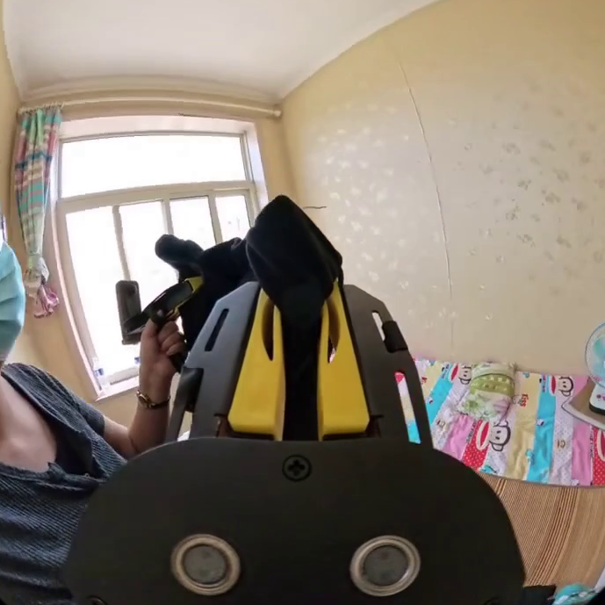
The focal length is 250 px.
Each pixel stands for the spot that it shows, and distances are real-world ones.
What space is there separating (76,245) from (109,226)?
0.970 ft

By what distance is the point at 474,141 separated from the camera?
999 mm

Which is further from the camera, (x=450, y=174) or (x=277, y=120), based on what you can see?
(x=277, y=120)

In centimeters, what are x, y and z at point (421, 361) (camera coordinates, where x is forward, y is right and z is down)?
(166.4, 85.9, 43.8)

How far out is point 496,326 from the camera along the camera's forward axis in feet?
4.122

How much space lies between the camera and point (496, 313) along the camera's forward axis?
1.242 meters

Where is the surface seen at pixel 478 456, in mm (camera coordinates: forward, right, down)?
(820, 780, 701)

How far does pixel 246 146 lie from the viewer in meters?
2.077

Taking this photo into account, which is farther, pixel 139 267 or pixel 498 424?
pixel 139 267

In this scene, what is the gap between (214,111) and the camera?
1.621m

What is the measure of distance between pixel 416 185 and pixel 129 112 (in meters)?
2.160

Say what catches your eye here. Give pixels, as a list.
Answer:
- bed (567, 524)

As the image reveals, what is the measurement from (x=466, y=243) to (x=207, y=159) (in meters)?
2.209

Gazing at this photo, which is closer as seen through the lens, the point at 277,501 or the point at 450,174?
the point at 277,501

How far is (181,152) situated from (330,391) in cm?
242.1

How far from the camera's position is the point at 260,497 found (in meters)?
0.043

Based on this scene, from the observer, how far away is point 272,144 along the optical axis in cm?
204.3

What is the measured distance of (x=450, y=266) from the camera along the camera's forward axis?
1.392m
